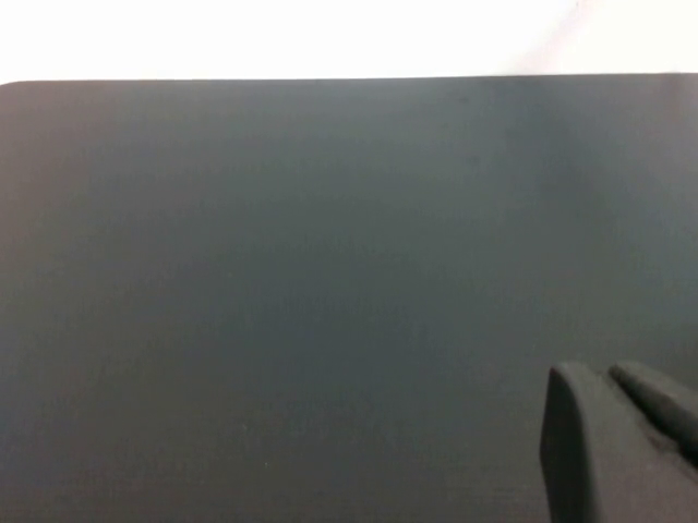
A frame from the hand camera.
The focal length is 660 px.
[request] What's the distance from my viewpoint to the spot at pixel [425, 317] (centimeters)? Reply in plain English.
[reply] That's 32.8 centimetres.
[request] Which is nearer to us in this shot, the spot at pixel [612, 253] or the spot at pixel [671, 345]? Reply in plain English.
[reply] the spot at pixel [671, 345]
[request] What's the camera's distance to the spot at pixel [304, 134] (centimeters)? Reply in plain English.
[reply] Depth: 48.7 centimetres.
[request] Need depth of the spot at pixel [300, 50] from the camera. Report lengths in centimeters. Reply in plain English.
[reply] Close to 55.9 centimetres.
